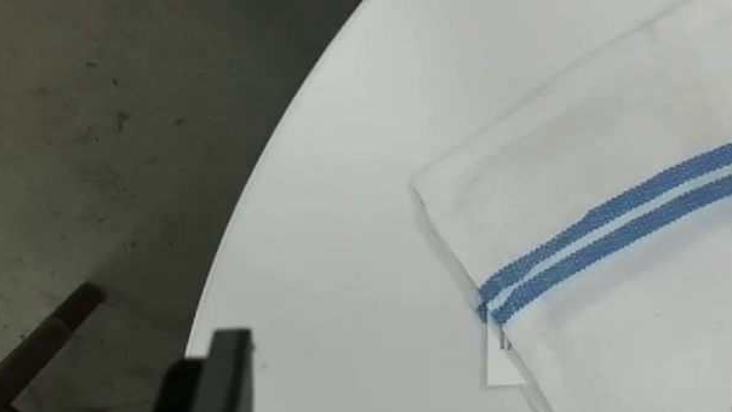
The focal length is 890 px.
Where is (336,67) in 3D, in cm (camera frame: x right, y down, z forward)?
(-1.5, -6.6, 42.7)

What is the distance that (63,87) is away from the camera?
1211 millimetres

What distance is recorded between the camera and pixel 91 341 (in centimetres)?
129.1

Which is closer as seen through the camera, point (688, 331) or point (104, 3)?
point (688, 331)

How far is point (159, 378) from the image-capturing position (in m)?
1.306

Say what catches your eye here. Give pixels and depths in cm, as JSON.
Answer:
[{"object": "white tag", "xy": [503, 370], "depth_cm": 45.2}]

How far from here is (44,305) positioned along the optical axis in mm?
1277

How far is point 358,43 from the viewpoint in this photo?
1.394 ft

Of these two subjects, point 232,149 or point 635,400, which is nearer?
point 635,400

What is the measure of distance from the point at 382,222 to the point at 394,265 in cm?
2.3

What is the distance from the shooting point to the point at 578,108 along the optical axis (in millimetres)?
428

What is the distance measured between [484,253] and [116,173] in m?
0.895

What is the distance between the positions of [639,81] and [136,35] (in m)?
0.901

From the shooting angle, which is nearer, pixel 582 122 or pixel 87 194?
pixel 582 122

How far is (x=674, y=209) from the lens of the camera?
43.5 cm

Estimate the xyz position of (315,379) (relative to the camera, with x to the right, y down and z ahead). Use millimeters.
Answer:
(-26, 90, 456)

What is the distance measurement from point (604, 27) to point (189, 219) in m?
0.910

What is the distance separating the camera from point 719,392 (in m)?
0.451
